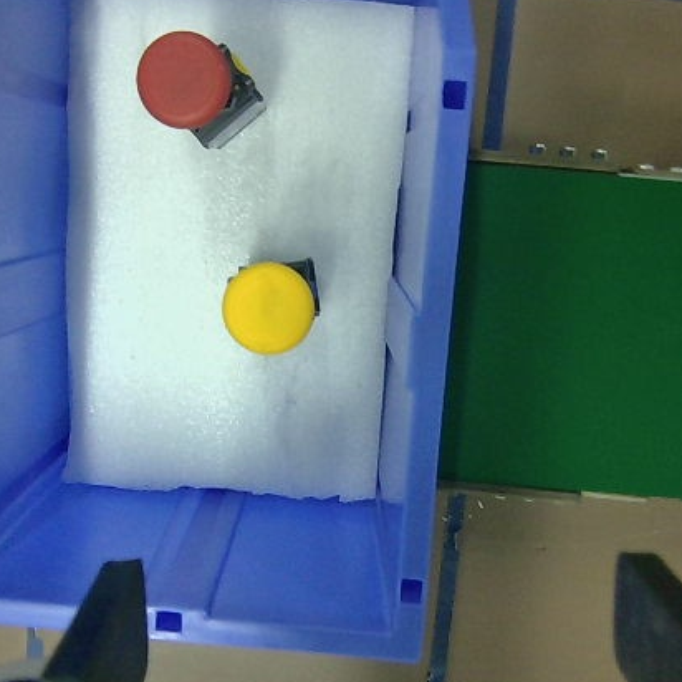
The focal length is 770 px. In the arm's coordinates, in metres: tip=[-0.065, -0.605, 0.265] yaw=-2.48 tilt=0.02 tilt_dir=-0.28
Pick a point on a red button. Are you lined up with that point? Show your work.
Red button: at (182, 78)
Spot straight below the gripper: (348, 366)
Error right in the picture ≈ -0.065 m
Error up in the picture ≈ 0.134 m
Picture right, in the arm's axes = (cos(yaw), sin(yaw)) = (cos(-2.48), sin(-2.48)) = (-0.789, -0.614)
Picture up, in the arm's axes = (-sin(yaw), cos(yaw)) = (0.614, -0.789)
Move = error right · picture right + error up · picture up = -0.065 · (-0.789, -0.614) + 0.134 · (0.614, -0.789) = (0.134, -0.066) m
New position = tip + move = (-0.065, -0.605) + (0.134, -0.066) = (0.069, -0.671) m
Distance to move = √(0.134² + (-0.066)²) = 0.149 m
Lined up (within 0.02 m)? 0.149 ≥ 0.02, so no
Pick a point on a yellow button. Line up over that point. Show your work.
Yellow button: at (272, 310)
Spot straight below the gripper: (348, 366)
Error right in the picture ≈ -0.033 m
Error up in the picture ≈ 0.039 m
Picture right, in the arm's axes = (cos(yaw), sin(yaw)) = (cos(-2.48), sin(-2.48)) = (-0.789, -0.614)
Picture up, in the arm's axes = (-sin(yaw), cos(yaw)) = (0.614, -0.789)
Move = error right · picture right + error up · picture up = -0.033 · (-0.789, -0.614) + 0.039 · (0.614, -0.789) = (0.050, -0.011) m
New position = tip + move = (-0.065, -0.605) + (0.050, -0.011) = (-0.015, -0.616) m
Distance to move = √(0.050² + (-0.011)²) = 0.051 m
Lined up before the move (within 0.02 m)? 0.051 ≥ 0.02, so no
